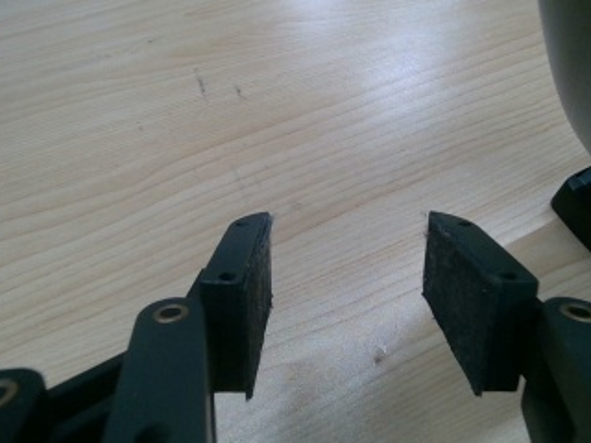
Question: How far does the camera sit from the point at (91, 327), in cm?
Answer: 17.0 cm.

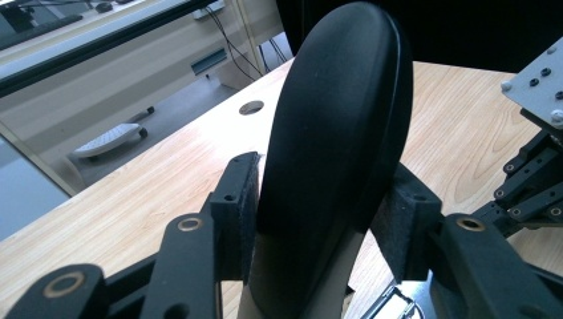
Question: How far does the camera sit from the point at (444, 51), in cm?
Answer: 101.4 cm.

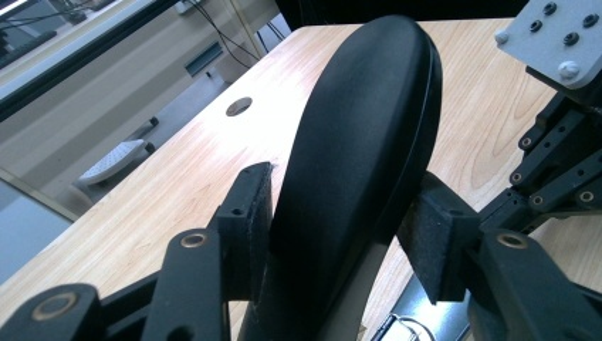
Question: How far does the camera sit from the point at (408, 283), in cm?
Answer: 21.1 cm.

